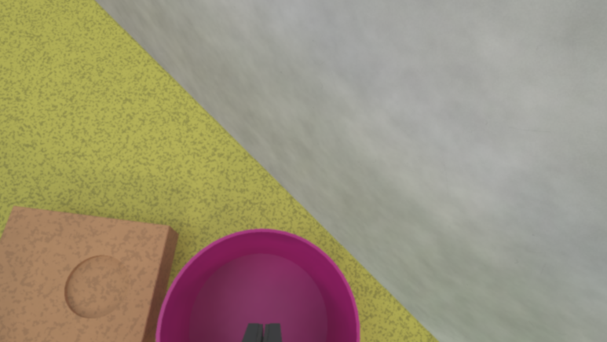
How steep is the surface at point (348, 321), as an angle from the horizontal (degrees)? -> 88°
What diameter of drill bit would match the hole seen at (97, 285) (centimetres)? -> 3.3 cm
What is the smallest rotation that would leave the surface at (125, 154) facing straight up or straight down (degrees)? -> 0°
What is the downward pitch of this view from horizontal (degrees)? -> 68°
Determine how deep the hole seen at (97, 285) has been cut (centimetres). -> 0.3 cm
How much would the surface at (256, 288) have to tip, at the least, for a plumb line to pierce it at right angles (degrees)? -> 0°
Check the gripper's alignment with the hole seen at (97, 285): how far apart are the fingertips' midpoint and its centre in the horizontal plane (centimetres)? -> 9.2 cm
